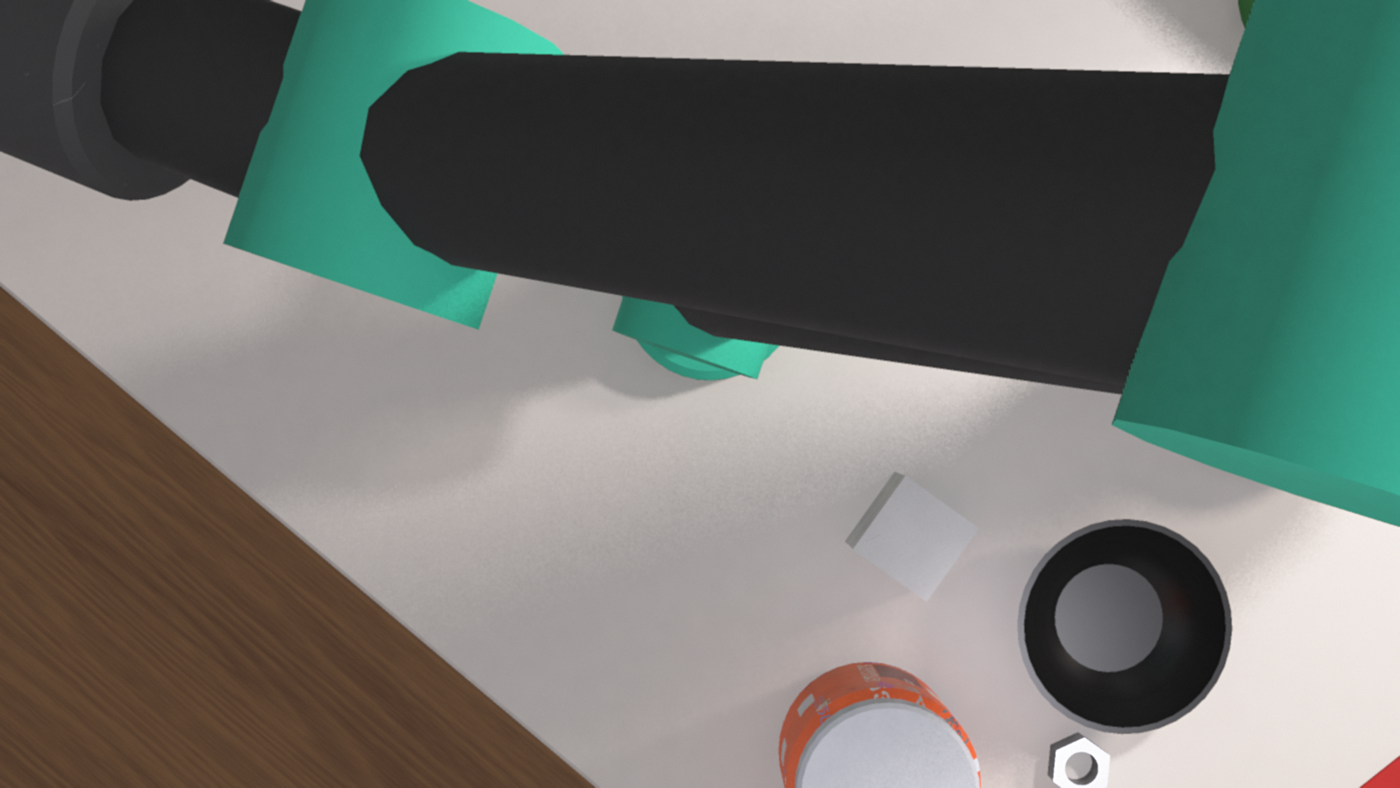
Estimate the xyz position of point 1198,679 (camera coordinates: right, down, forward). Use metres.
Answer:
(0.234, 0.134, 0.755)

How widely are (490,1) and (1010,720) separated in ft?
1.42

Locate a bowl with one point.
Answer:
[1124, 626]

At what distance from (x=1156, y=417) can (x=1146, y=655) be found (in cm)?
60.2

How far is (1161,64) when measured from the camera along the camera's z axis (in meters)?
0.78

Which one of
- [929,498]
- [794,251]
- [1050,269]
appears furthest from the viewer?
[929,498]

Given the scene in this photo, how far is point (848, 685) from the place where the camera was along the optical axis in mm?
724

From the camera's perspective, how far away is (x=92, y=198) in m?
0.78

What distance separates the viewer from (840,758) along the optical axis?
0.69 m

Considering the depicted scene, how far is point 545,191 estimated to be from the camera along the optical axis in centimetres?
30.9

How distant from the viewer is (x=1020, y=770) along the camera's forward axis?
0.78 m

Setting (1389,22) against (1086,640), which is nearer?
(1389,22)

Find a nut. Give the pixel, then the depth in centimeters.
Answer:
[1070,748], 76.7 centimeters

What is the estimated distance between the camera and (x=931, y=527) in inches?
29.12

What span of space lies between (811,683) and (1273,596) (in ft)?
0.75

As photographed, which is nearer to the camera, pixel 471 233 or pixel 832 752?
pixel 471 233

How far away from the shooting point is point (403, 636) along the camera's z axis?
1588mm

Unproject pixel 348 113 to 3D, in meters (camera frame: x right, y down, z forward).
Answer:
(-0.077, -0.061, 0.351)

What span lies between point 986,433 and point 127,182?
0.48 metres
